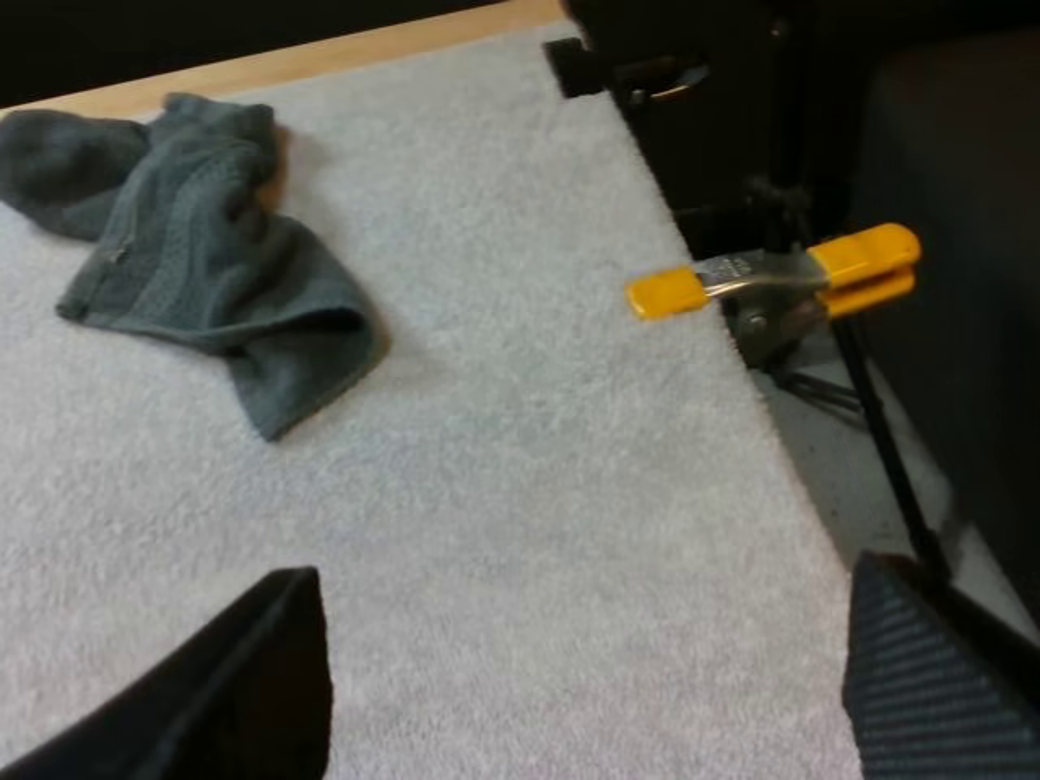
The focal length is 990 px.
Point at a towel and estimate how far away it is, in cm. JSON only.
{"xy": [192, 267], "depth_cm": 49.5}
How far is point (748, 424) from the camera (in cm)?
43.9
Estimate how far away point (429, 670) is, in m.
0.373
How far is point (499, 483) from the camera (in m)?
0.435
